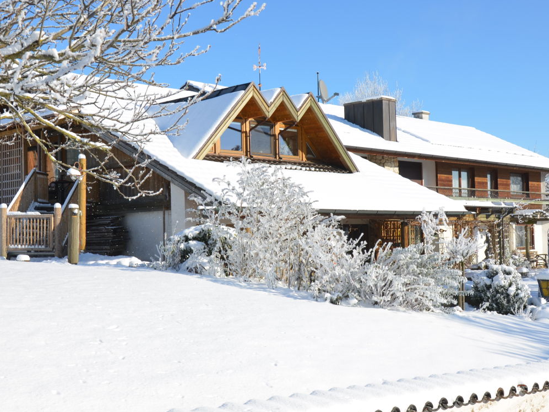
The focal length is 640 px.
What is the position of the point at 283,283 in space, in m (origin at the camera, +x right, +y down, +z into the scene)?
(0.17, 1.39, 11.41)

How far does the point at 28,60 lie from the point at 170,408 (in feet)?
11.9

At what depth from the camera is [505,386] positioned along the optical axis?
5.94m

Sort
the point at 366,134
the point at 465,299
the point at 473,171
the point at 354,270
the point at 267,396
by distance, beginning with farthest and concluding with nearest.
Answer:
the point at 473,171 > the point at 366,134 > the point at 465,299 > the point at 354,270 > the point at 267,396

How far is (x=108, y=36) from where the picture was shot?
20.0 feet

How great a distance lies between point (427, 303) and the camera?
10000mm

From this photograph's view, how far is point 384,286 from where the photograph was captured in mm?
10021

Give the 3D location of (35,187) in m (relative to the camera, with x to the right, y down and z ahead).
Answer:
(-6.97, -0.54, 18.42)

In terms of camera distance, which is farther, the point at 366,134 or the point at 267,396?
the point at 366,134

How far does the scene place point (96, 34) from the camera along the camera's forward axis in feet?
16.8

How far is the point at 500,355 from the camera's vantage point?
7.36 meters

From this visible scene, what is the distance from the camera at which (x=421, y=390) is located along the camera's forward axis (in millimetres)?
5304

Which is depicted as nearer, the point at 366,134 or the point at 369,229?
the point at 369,229

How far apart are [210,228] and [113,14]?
6.77 m

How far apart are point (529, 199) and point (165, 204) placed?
2433 cm

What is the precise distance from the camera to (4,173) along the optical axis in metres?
20.0

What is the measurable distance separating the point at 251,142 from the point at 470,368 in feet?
44.8

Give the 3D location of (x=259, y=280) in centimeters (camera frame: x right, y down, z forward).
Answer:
(-27, 134, 1155)

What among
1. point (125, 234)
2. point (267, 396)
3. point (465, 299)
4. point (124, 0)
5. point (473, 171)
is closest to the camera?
point (267, 396)

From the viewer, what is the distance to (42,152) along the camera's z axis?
20.1 metres

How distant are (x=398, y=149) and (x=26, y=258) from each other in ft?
55.0

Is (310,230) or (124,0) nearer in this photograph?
(124,0)

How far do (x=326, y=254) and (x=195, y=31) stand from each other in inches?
212
